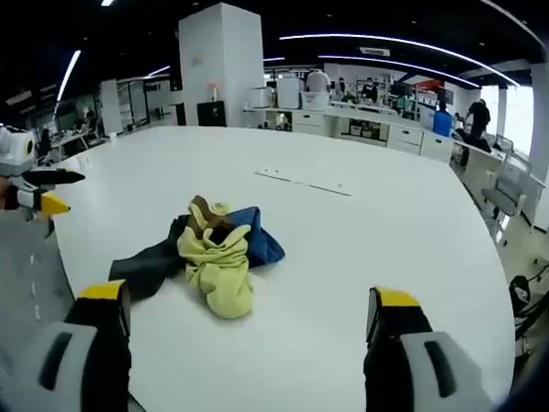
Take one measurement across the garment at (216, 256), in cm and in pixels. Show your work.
Physical span ~ 8.5 cm
Edges: (185, 258), (246, 256)
Span in pixels = sqrt((246 - 185)**2 + (258 - 256)**2) = 61 px
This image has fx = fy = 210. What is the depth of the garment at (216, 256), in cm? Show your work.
Depth = focal length * physical span / span in pixels = 210 * 8.5 / 61 = 29.3 cm
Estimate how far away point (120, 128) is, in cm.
524.5
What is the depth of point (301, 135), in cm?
102.4
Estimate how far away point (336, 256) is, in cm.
31.0
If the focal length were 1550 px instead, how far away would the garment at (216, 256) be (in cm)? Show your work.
Depth = focal length * physical span / span in pixels = 1550 * 8.5 / 61 = 216.0 cm
